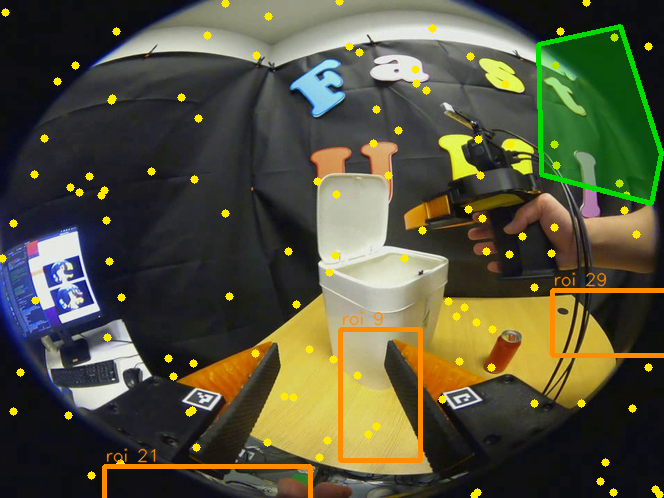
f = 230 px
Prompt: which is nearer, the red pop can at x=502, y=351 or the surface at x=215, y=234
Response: red pop can at x=502, y=351

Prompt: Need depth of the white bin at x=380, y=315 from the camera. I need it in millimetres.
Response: 304

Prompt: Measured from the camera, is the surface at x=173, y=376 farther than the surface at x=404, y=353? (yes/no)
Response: Yes.

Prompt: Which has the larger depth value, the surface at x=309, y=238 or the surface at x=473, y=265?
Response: surface at x=309, y=238

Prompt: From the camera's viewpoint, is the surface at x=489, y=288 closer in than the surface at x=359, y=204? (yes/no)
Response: No.

